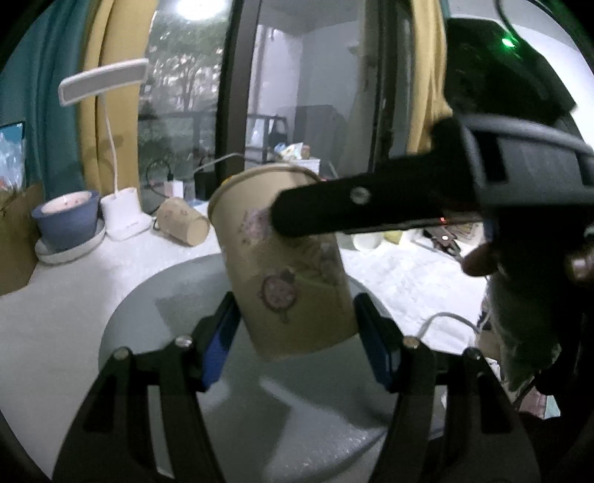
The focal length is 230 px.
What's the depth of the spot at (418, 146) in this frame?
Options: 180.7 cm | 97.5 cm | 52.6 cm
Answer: 97.5 cm
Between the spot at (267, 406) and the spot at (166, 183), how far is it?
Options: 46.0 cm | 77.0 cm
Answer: 46.0 cm
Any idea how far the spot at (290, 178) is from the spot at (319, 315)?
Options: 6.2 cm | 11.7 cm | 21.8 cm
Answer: 6.2 cm
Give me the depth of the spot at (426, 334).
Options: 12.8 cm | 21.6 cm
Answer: 21.6 cm
